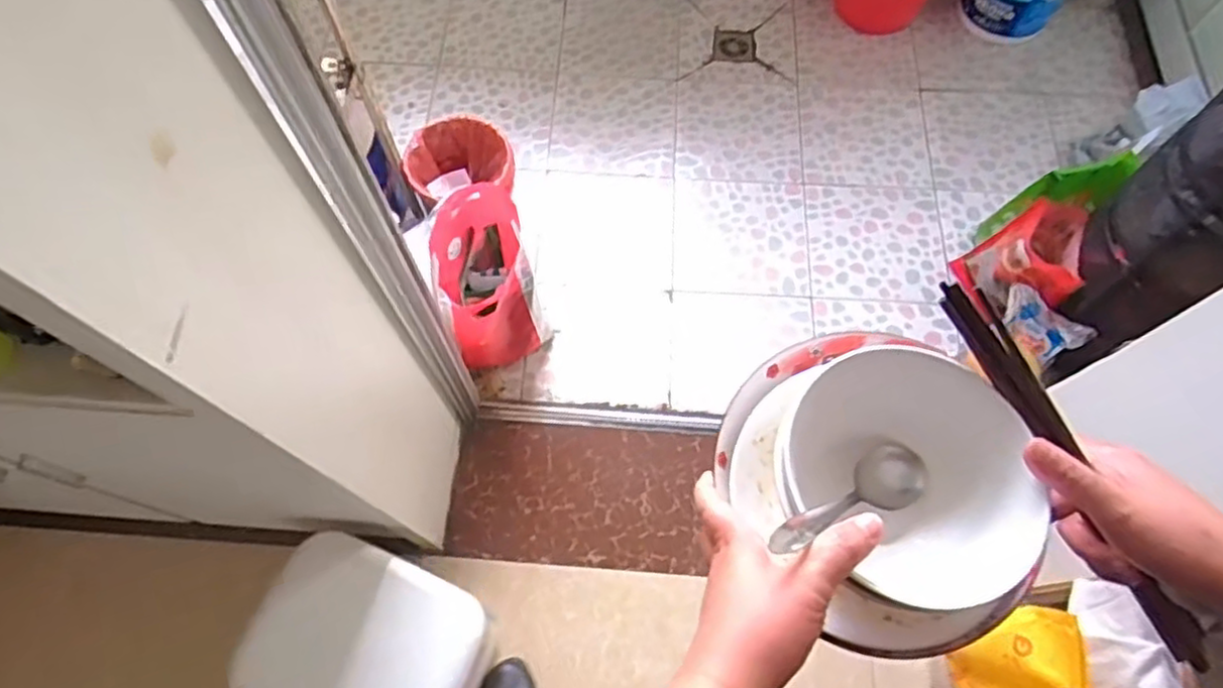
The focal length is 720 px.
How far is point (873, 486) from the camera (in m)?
0.39
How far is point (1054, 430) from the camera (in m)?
0.40
